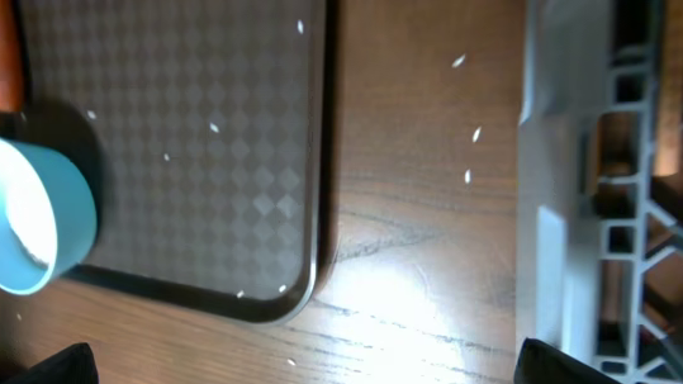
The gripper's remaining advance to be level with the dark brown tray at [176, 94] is 8.6 in.
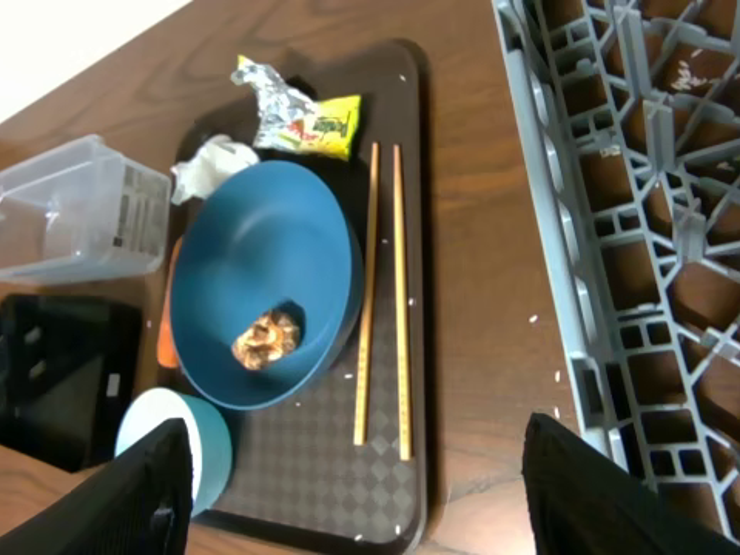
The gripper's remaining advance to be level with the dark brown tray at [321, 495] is 8.2 in.
